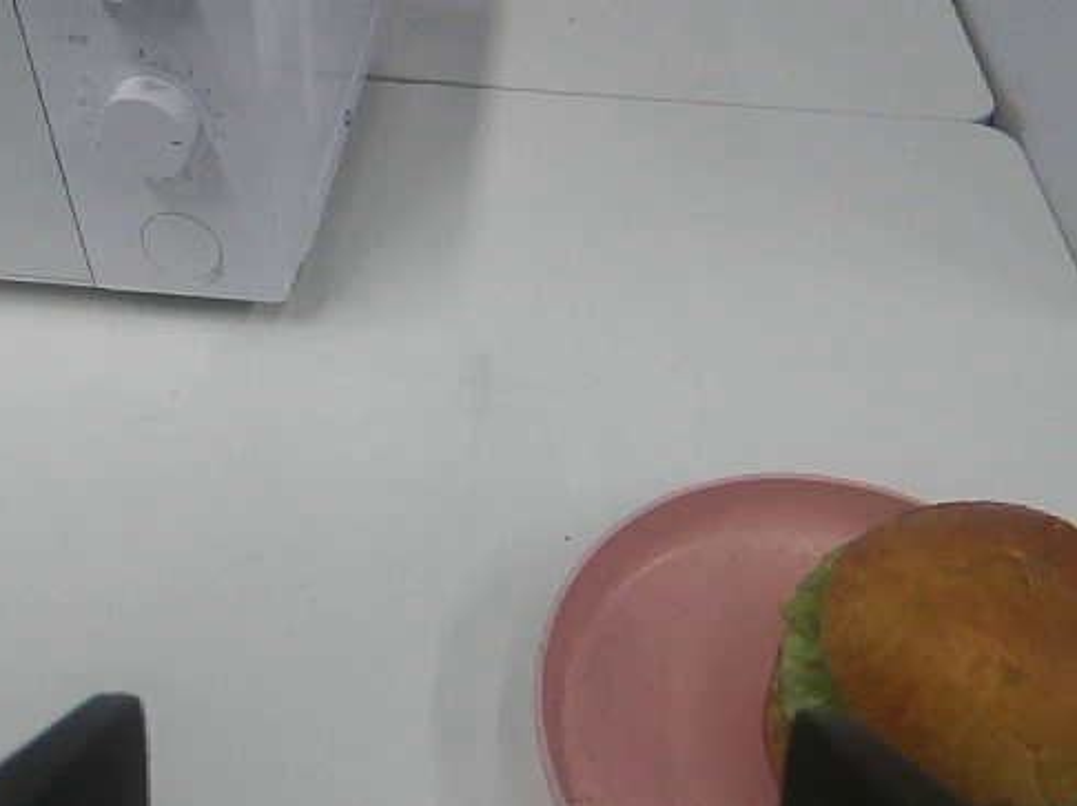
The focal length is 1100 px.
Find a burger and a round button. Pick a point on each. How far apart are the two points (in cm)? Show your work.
Burger: pixel (980, 632), depth ≈ 30.3 cm
Round button: pixel (178, 242), depth ≈ 48.4 cm
Difference across the image ≈ 30.4 cm
Depth difference = 48.4 - 30.3 = 18.1 cm
Straight-line distance = sqrt(difference across the image^2 + depth difference^2) = sqrt(30.4^2 + 18.1^2) = 35.4 cm
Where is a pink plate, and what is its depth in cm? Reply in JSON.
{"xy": [665, 625], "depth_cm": 40.5}
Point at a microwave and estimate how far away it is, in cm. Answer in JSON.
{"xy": [134, 145], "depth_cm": 43.4}
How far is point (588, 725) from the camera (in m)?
0.378
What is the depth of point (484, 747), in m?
0.379
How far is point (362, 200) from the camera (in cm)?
58.3
